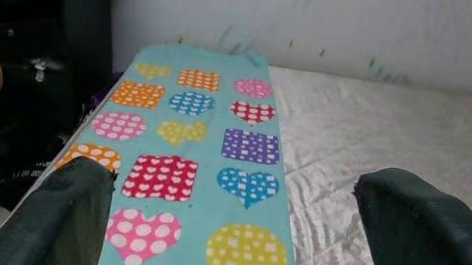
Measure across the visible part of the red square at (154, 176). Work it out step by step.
Real size ≈ 13.0 cm
Edges: (128, 174), (194, 180)
Size in pixels = √((194 - 128)² + (180 - 174)²) = 66 px
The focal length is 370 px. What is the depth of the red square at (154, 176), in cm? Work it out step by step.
Distance = focal length × real size / size in pixels = 370 × 13.0 / 66 = 72.9 cm
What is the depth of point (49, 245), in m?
0.063
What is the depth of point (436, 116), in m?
1.131
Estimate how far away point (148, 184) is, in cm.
71.4
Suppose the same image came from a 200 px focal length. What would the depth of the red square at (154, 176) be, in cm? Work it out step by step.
Distance = focal length × real size / size in pixels = 200 × 13.0 / 66 = 39.4 cm
